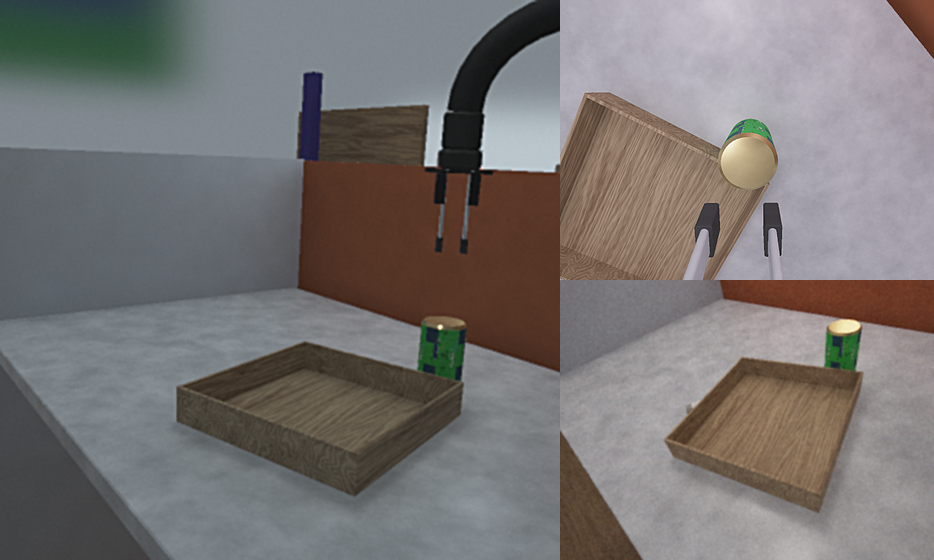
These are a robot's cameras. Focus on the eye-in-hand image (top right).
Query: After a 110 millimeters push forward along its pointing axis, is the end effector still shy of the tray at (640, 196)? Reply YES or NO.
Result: YES
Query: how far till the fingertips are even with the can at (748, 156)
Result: 10.4 centimeters
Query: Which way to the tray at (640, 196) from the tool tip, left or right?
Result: Left
